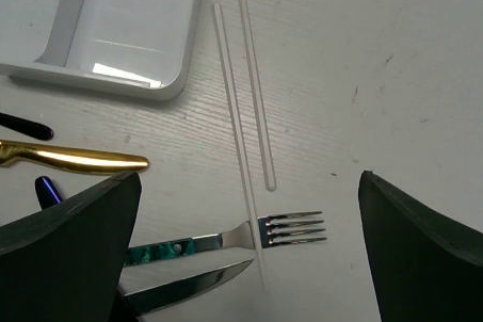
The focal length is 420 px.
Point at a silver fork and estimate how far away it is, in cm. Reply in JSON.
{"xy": [285, 226], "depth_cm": 32.8}
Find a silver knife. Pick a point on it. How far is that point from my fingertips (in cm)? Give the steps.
Where the fingertips would meet: pixel (248, 184), depth ≈ 14.9 cm
Silver knife: pixel (148, 301), depth ≈ 30.9 cm
Forward = object depth - fingertip depth = 30.9 - 14.9 = 16.0 cm
Right of the fingertips ≈ -8.1 cm
Down from the fingertips ≈ 10.5 cm
Distance = √(forward² + right² + down²) = √(16.0² + (-8.1)² + 10.5²) = 20.8 cm
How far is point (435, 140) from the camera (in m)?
0.353
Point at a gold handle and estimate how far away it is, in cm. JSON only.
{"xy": [3, 151], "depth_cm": 30.5}
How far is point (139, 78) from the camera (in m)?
0.327
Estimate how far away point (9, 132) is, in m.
0.312
